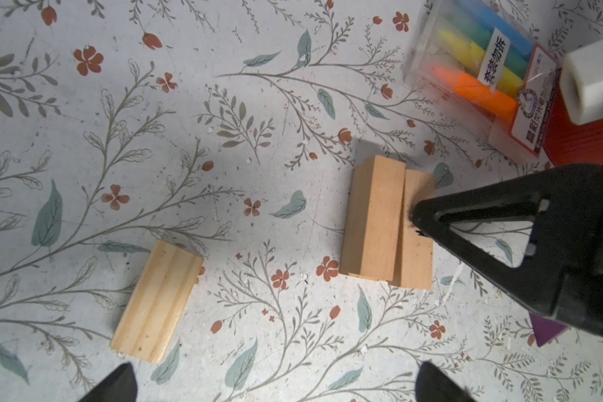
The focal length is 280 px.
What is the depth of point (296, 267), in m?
0.198
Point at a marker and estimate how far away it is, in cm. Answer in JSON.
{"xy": [461, 82], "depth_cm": 22.7}
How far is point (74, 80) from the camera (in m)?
0.170
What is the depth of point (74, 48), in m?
0.171
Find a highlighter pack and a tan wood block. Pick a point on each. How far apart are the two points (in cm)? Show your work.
Highlighter pack: pixel (481, 66), depth ≈ 23.1 cm
Tan wood block: pixel (161, 292), depth ≈ 16.2 cm
Offset in the image plane ≈ 27.9 cm
Depth offset = 23.1 - 16.2 = 6.9 cm
Total distance = √(offset in the image plane² + depth offset²) = √(27.9² + 6.9²) = 28.7 cm
